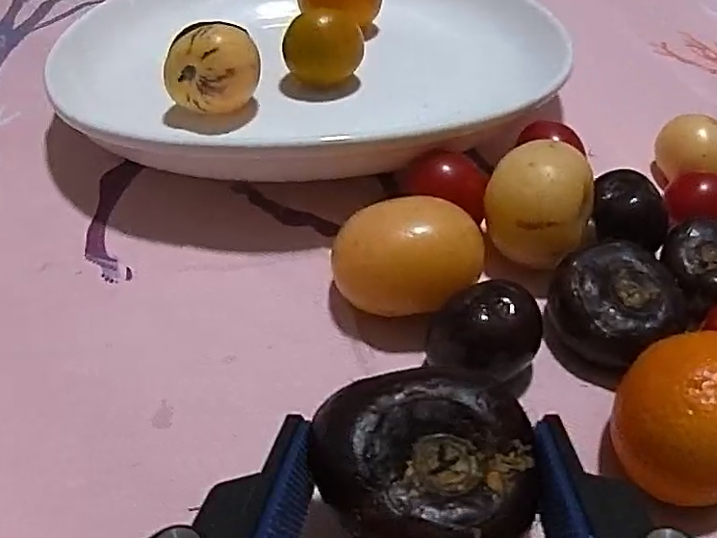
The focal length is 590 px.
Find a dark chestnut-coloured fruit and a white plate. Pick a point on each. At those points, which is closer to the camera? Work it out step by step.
Dark chestnut-coloured fruit: at (421, 457), depth ≈ 10.6 cm
White plate: at (464, 53), depth ≈ 30.2 cm
Depths: 10.6 < 30.2
Answer: dark chestnut-coloured fruit
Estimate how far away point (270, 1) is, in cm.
33.5
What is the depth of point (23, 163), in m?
0.225
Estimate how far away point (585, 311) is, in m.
0.160
